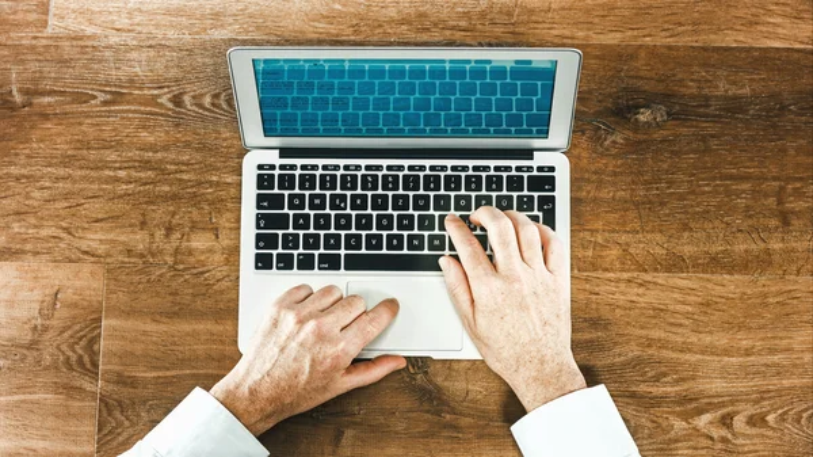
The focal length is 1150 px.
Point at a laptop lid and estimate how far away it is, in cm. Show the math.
Location: (404, 96)
Edges: (236, 94), (575, 99)
Apparent size = sqrt((575 - 236)^2 + (99 - 94)^2) = 339 px
Real size ≈ 30.1 cm
Distance from the camera = focal length * real size / apparent size = 1150 * 30.1 / 339 = 102.1 cm
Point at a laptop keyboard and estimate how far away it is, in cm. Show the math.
Location: (382, 212)
Edges: (255, 228), (553, 190)
Apparent size = sqrt((553 - 255)^2 + (228 - 190)^2) = 300 px
Real size ≈ 27.3 cm
Distance from the camera = focal length * real size / apparent size = 1150 * 27.3 / 300 = 104.7 cm
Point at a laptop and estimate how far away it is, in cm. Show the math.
Location: (393, 170)
Edges: (241, 232), (575, 96)
Apparent size = sqrt((575 - 241)^2 + (232 - 96)^2) = 361 px
Real size ≈ 32.5 cm
Distance from the camera = focal length * real size / apparent size = 1150 * 32.5 / 361 = 103.5 cm
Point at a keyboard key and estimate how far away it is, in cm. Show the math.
Location: (392, 262)
Edges: (344, 262), (436, 262)
Apparent size = 436 - 344 = 92 px
Real size ≈ 8.3 cm
Distance from the camera = focal length * real size / apparent size = 1150 * 8.3 / 92 = 103.8 cm
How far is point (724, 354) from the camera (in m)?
1.054
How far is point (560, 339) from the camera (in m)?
1.018
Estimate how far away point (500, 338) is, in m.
1.014
